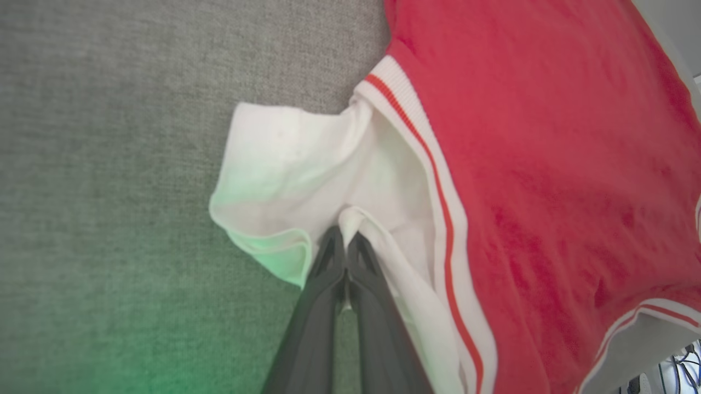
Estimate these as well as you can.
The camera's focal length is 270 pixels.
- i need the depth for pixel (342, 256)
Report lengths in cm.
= 8.1
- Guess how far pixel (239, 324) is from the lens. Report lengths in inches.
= 3.1
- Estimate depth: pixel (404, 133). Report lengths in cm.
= 9.1
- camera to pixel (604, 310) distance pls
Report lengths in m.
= 0.139
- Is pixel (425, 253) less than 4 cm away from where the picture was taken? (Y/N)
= N
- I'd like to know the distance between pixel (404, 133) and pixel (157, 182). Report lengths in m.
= 0.075
